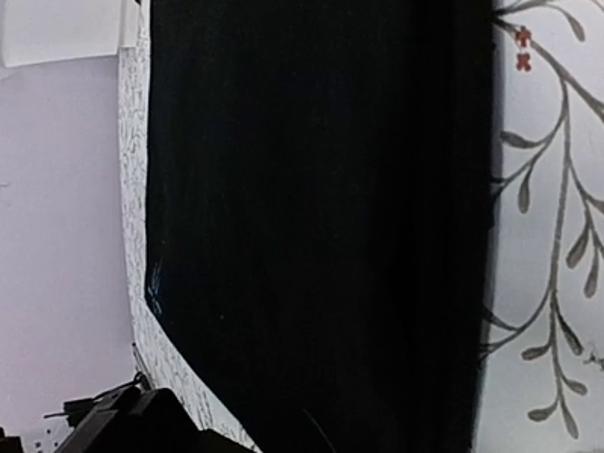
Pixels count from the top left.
1. What depth would a depth sensor at the camera report for the spot at (553,243)? Round it. Say it as you would aloud.
Nine centimetres.
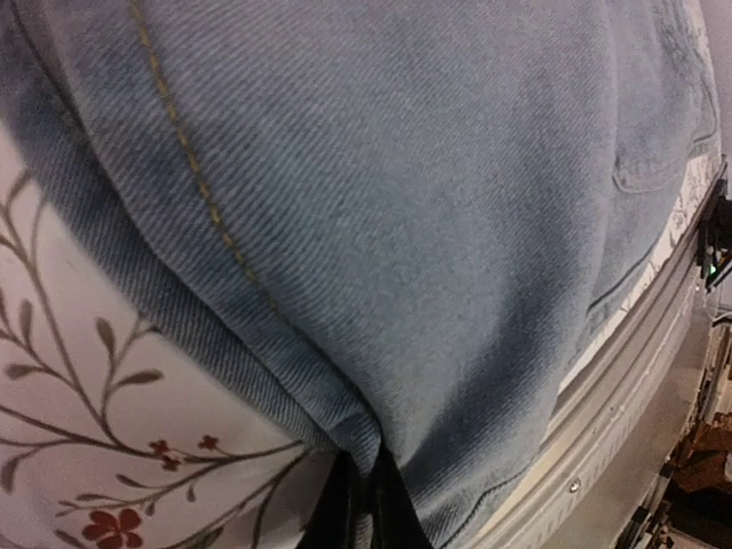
2. What depth would a depth sensor at the camera report for the spot at (539,259)? Round it. Say it as you would aloud.
Eleven centimetres.
